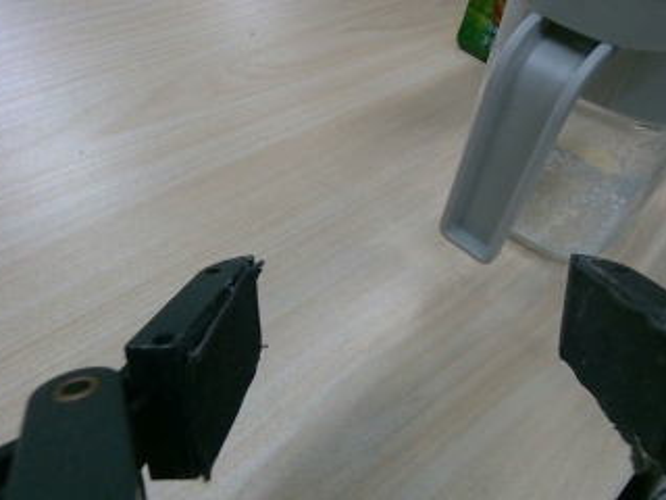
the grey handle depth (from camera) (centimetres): 11.4
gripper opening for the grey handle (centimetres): 2.2
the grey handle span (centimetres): 7.0
